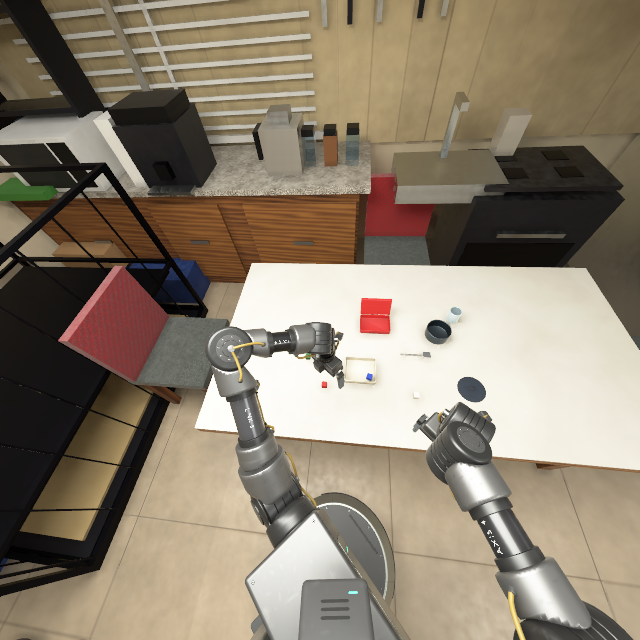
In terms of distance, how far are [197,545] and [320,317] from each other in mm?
1467

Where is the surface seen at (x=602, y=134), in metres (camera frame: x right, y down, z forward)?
(2.071, -1.360, 1.947)

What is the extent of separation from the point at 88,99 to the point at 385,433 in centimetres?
287.7

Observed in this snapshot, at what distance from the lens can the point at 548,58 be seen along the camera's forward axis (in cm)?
163.6

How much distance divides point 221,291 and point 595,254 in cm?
329.3

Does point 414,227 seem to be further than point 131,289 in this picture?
Yes

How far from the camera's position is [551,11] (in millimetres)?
1486

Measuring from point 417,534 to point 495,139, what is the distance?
2458mm

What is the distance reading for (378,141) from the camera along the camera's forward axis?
6.881 feet

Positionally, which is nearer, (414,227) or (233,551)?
(233,551)

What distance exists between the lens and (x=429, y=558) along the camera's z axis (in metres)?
1.401

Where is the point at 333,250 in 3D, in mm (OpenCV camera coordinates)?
(110, -565, 2158)

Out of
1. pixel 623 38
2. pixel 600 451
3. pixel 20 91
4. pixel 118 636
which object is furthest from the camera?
pixel 20 91

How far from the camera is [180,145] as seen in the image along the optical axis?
1.646 m

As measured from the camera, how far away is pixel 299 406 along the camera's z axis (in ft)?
3.831

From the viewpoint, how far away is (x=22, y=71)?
1.955m

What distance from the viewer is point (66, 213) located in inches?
83.45

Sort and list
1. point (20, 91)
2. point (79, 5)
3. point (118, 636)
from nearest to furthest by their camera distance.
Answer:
point (118, 636), point (79, 5), point (20, 91)

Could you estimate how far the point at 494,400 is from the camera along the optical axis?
3.678 feet

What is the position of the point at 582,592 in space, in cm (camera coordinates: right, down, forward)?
(127.6, 132.5, 129.1)

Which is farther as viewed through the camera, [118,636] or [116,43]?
[116,43]

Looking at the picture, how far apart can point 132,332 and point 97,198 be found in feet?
4.095

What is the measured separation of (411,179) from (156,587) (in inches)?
107.70
